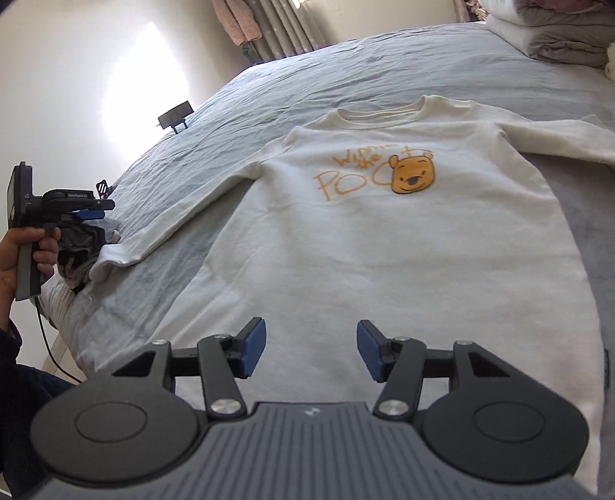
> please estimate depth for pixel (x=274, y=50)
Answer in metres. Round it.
2.17 metres
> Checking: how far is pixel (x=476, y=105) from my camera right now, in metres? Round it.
0.31 metres
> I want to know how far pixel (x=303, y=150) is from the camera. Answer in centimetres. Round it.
38 centimetres
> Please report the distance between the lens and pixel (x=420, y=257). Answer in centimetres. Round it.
20 centimetres
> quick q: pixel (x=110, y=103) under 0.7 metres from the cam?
No
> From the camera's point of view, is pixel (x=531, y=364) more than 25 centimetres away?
No
